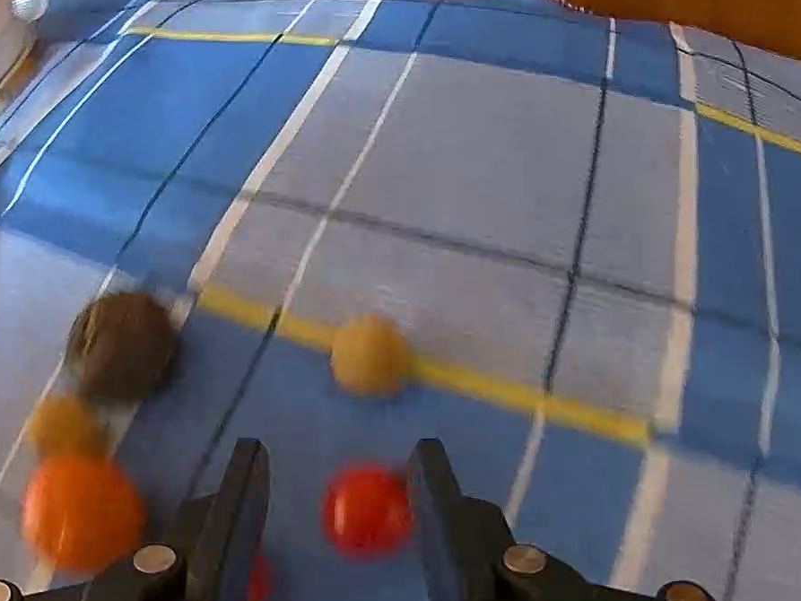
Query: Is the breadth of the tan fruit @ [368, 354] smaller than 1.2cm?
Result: No.
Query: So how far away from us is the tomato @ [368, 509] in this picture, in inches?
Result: 5.4in.
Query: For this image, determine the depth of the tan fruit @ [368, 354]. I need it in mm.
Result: 162mm from the camera.
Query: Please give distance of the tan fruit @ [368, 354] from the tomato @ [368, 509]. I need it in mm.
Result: Approximately 46mm.
